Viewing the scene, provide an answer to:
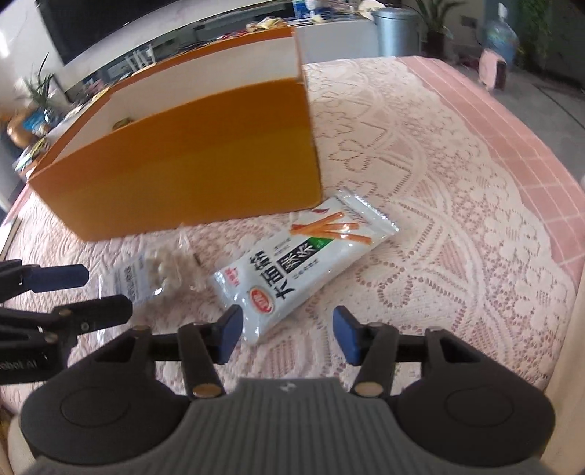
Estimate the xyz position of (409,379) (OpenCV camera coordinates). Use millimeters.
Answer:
(71, 85, 139)

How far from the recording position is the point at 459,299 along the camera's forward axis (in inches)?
6.57

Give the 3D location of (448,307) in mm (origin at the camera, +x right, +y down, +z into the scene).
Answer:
(109, 48, 165)

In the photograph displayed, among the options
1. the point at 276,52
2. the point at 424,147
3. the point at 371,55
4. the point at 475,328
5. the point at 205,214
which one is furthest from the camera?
the point at 371,55

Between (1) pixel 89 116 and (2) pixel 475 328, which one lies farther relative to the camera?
(1) pixel 89 116

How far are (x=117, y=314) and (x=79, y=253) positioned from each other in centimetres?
22.0

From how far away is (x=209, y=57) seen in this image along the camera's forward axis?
0.297 meters

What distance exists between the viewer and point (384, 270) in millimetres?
192

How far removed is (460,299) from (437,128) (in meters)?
0.220

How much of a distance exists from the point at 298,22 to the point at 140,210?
5.465ft

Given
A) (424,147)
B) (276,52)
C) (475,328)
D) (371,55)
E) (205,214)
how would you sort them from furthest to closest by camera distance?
1. (371,55)
2. (276,52)
3. (424,147)
4. (205,214)
5. (475,328)

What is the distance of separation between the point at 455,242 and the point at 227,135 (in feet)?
0.623

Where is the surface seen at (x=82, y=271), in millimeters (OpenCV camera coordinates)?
(-162, 25, 166)

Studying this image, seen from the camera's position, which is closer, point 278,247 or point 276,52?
point 278,247

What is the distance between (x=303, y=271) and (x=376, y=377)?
12.9cm

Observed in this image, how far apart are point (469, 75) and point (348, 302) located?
1.897 m

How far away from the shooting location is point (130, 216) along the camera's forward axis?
238 millimetres

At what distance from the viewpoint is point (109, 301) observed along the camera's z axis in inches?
4.95

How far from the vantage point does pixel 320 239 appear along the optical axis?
0.202 metres

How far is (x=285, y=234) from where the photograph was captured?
0.690 ft

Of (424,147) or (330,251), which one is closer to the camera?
(330,251)

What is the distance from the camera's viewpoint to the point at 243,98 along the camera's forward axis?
153 mm

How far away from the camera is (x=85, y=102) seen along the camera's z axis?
1377 mm
